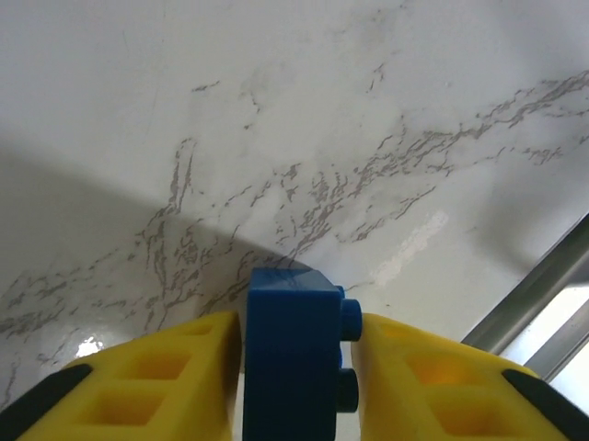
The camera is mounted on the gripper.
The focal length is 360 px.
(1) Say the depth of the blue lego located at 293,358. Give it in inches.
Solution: About 2.9 inches.
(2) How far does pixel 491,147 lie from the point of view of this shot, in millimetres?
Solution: About 107 millimetres.
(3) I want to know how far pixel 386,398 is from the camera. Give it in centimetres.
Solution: About 6.7 centimetres.
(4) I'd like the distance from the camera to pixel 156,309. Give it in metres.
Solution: About 0.100 metres.
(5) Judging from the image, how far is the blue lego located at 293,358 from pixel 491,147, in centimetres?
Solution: About 8.4 centimetres.
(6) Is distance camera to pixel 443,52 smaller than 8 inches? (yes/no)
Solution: Yes.
